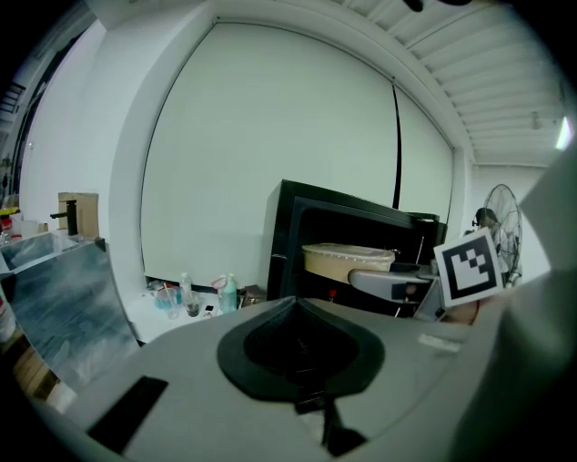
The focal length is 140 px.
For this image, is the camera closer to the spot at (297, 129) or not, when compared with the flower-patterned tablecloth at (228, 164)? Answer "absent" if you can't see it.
absent

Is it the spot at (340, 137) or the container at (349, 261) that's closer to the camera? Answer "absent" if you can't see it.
container at (349, 261)

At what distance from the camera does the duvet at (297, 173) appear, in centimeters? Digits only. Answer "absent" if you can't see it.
absent

